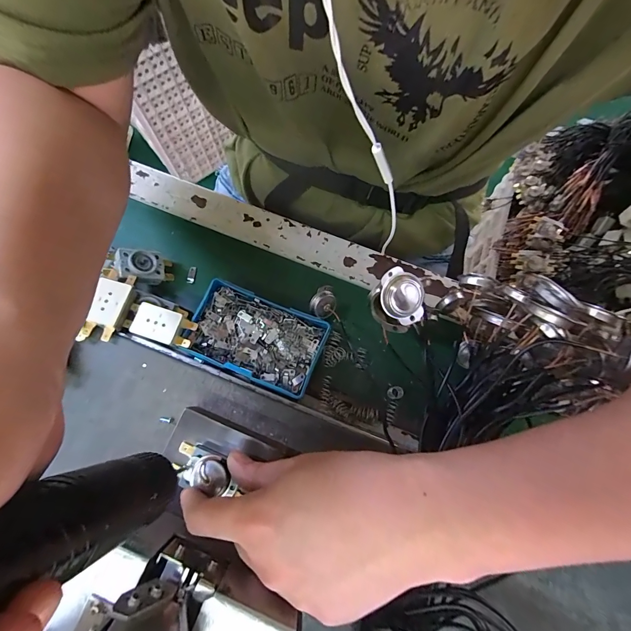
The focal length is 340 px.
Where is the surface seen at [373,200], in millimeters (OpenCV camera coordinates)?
(59, -116, 344)

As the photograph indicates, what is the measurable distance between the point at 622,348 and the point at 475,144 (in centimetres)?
14.6

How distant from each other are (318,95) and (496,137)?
0.13 m

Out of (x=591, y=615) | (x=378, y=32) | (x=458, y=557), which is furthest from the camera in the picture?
(x=591, y=615)

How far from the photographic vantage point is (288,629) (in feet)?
0.57

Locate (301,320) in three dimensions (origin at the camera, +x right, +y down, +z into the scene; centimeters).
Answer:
(-1.3, 0.5, 31.1)

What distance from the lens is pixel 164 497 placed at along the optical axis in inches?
6.91

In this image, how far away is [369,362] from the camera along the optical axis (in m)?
0.32

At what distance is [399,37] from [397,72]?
0.02m

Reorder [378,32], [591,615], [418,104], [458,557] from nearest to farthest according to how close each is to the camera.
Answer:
1. [458,557]
2. [378,32]
3. [418,104]
4. [591,615]

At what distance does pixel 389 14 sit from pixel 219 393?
0.877 ft

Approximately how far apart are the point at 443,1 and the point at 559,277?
23.06 inches

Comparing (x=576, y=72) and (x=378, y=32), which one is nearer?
(x=576, y=72)

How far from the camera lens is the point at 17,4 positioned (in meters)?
0.18

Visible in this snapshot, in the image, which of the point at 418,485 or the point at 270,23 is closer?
the point at 418,485

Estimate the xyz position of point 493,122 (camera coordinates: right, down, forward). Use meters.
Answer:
(0.104, -0.113, 0.202)

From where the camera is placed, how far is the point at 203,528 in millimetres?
182

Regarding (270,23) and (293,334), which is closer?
(270,23)

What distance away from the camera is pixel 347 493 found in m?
0.17

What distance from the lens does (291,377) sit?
29.7cm

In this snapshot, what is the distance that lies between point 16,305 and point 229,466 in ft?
0.51

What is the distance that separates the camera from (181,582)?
182 mm

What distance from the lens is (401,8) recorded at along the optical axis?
6.77 inches
